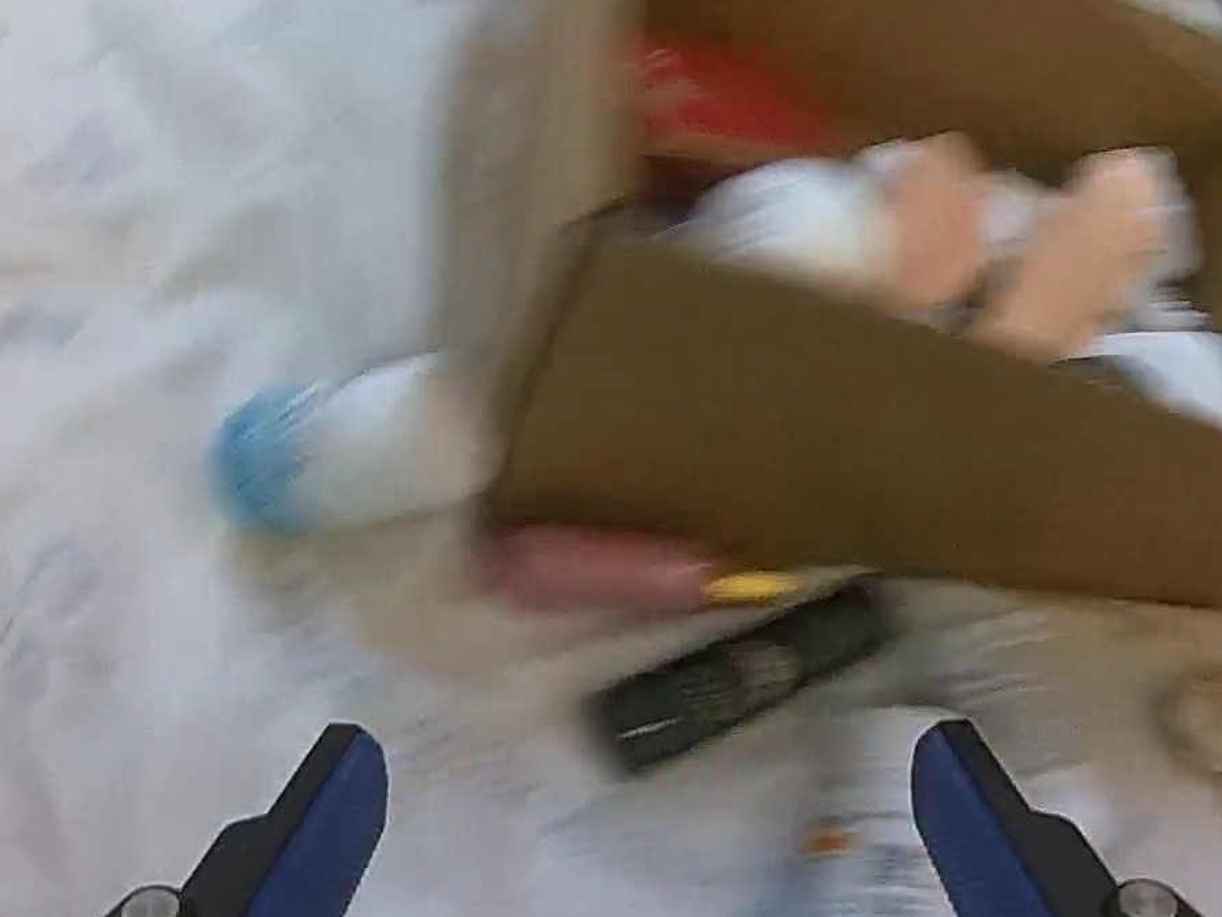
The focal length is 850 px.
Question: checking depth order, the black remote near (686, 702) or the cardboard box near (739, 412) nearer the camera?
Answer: The cardboard box.

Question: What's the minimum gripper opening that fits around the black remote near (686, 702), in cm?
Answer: 1.8 centimeters.

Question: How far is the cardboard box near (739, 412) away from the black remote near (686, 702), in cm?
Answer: 6.8 centimeters.

